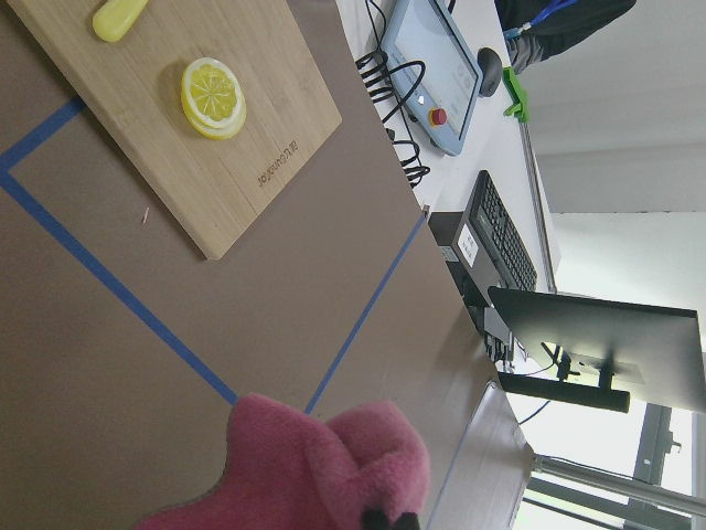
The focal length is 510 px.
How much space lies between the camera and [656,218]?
2.057 meters

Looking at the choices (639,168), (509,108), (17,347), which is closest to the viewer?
(17,347)

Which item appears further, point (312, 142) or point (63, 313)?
point (312, 142)

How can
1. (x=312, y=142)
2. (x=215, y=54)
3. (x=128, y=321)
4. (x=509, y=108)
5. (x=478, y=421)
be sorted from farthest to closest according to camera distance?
(x=509, y=108) > (x=478, y=421) > (x=312, y=142) > (x=215, y=54) > (x=128, y=321)

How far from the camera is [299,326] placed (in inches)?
22.92

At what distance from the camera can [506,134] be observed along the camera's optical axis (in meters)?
1.272

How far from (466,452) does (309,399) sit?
0.462m

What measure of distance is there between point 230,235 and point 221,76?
0.140 metres

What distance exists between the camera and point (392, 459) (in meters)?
0.176

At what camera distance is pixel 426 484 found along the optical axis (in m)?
0.171

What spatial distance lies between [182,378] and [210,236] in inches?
5.15

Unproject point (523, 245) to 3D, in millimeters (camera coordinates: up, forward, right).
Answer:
(58, 1340, 443)

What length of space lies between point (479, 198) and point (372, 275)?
517 mm

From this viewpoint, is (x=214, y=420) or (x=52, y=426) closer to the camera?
(x=52, y=426)

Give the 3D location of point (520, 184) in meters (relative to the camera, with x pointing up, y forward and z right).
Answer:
(0.219, 1.356, 0.440)

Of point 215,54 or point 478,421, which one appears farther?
point 478,421

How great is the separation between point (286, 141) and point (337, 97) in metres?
0.119

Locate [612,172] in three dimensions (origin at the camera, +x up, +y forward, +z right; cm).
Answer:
(41.6, 224.4, 113.4)

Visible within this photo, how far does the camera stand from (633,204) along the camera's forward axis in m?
2.120

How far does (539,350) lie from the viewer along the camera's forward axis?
1.049 meters

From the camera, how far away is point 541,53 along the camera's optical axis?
1.528 m

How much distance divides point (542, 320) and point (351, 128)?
1.702 feet

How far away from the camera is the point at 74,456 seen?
0.395 metres
